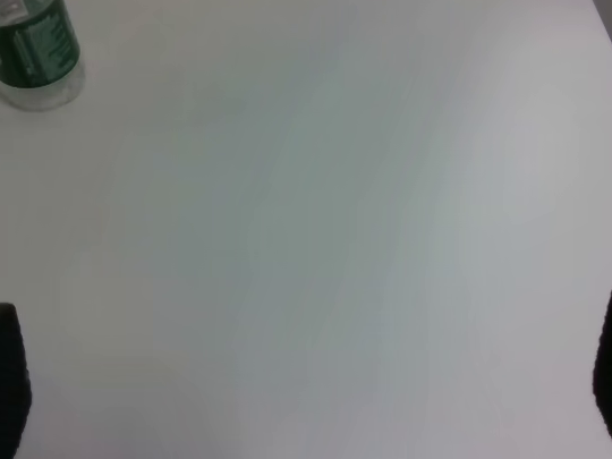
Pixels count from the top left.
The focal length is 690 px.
<question>Tool tip moves 20 centimeters along its heading. Still short of the bottle seen at (x=20, y=24) afterwards? (Y/N)</question>
<answer>Y.</answer>
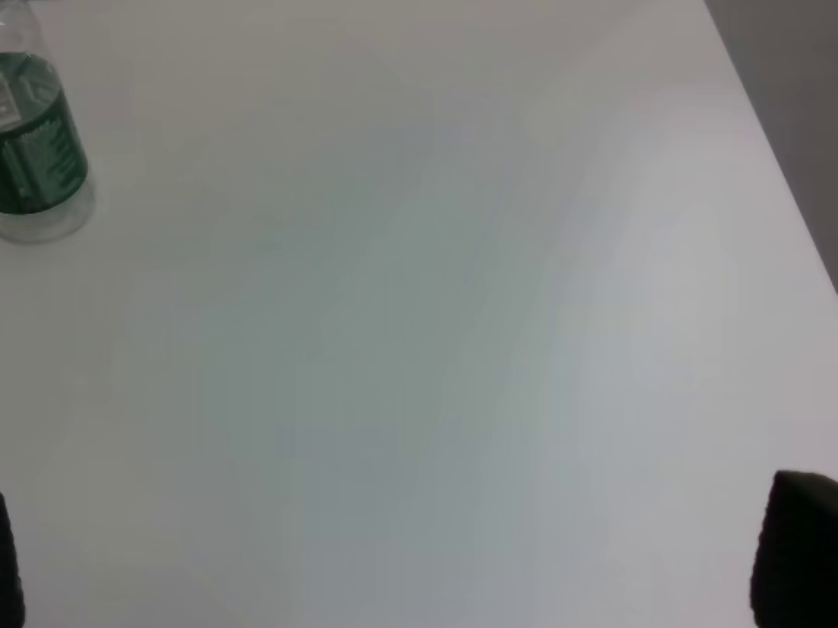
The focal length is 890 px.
<question>Tool tip moves 10 centimeters along its heading. Still short of the bottle seen at (x=10, y=136) afterwards? (Y/N)</question>
<answer>Y.</answer>
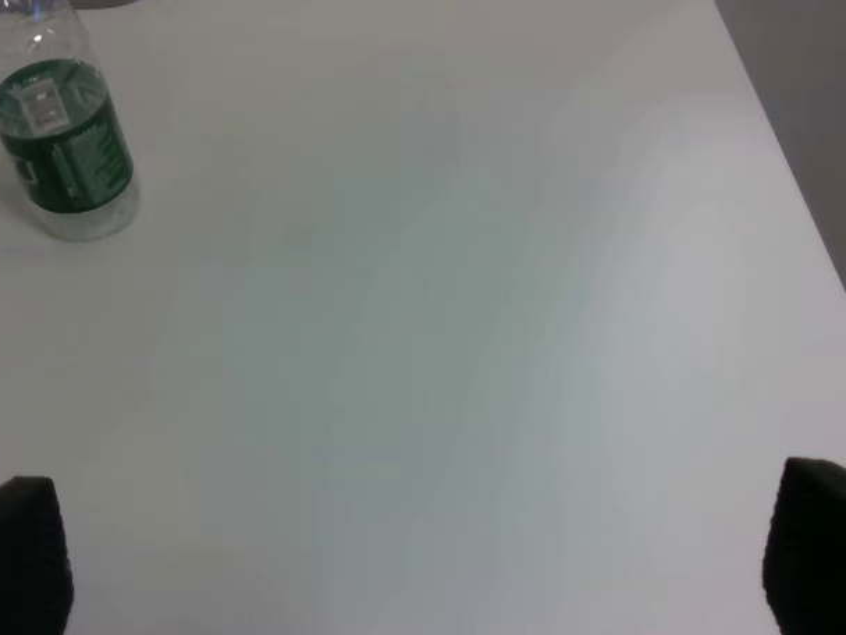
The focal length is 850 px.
<question>Tool tip moves 70 centimeters along its heading. Still short of the bottle seen at (x=60, y=139) afterwards? (Y/N)</question>
<answer>N.</answer>
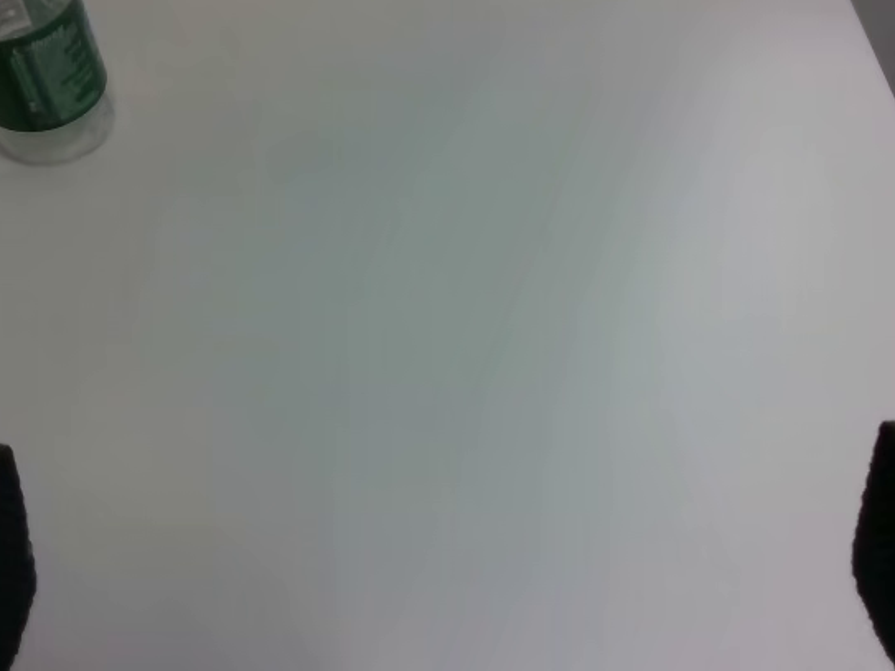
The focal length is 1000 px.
<question>Tool tip moves 21 centimeters along its heading. Still short of the bottle seen at (x=20, y=45) afterwards? (Y/N)</question>
<answer>Y.</answer>
